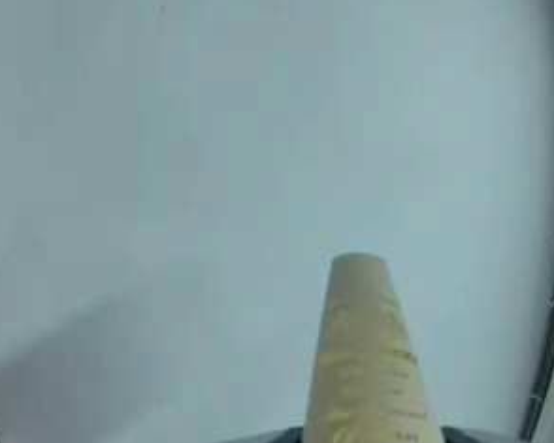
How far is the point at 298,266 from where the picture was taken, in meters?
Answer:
0.502 m
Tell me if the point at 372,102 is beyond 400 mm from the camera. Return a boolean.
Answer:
True
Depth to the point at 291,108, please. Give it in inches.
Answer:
19.4 in
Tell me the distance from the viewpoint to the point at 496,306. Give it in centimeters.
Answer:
74.6 cm
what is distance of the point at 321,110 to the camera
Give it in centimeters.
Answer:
51.2 cm
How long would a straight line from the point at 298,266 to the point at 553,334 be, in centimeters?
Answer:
156.9 cm
